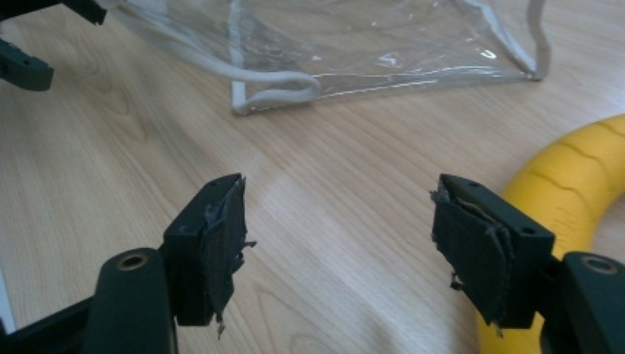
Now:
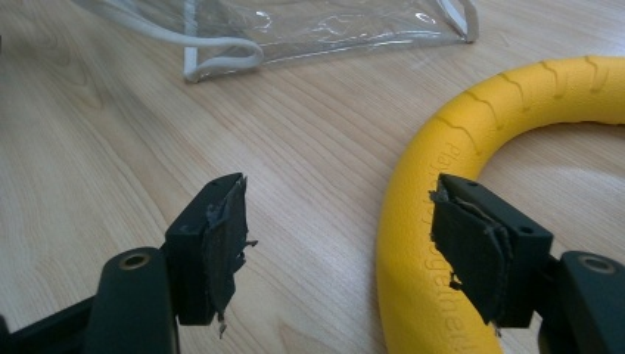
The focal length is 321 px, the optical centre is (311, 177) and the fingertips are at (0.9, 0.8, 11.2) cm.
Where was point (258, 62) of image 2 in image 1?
[313, 96]
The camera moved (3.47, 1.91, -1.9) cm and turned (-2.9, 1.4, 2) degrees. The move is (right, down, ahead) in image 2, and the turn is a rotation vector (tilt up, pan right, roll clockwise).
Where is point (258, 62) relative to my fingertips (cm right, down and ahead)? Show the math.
Match in image 1: (313, 96)
Lens distortion: small
With the camera's turn undone = (313, 96) rotated by (2.9, -1.4, -2) degrees = (302, 79)
Disparity in x = 302 - 258 = 44 px
Pixels from centre = 302 - 311 = -9 px
Depth = (focal length * move right - pixels from centre * move ahead) / disparity = (321 * 3.47 - (-9) * (-1.9)) / 44 = (1113.87 - 17.1) / 44 = 1096.77 / 44 = 24.9 cm
Right of the camera = (x - centre x) * depth / focal length = (258 - 311) * 24.9 / 321 = -4.1 cm
Down from the camera = (y - centre y) * depth / focal length = (62 - 177) * 24.9 / 321 = -8.9 cm
Offset = (right, down, depth) - fingertips = (-4.1, -8.9, 24.9) - (0.9, 0.8, 11.2) = (-5.0, -9.7, 13.7) cm
Between the fingers? no
